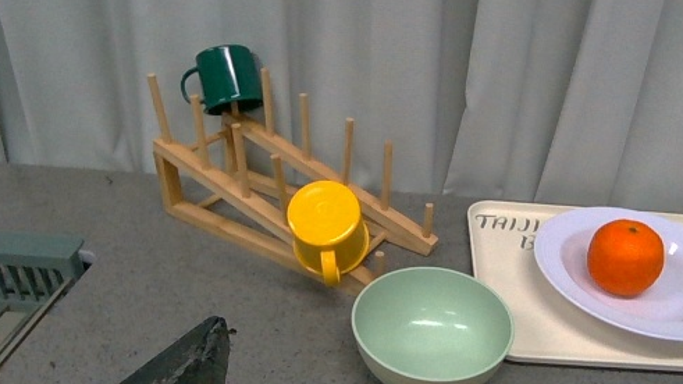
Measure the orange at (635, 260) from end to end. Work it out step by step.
True size ≈ 7.2 cm
Endpoints: (589, 248), (662, 267)
Apparent size = √((662 − 589)² + (267 − 248)²) = 75 px
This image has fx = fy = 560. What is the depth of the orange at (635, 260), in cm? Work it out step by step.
Distance = focal length × true size / apparent size = 560 × 7.2 / 75 = 53.8 cm
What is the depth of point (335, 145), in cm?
73.5
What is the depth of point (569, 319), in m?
0.56
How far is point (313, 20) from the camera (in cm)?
65.2
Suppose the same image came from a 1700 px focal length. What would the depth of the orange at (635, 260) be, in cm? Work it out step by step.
Distance = focal length × true size / apparent size = 1700 × 7.2 / 75 = 163.2 cm
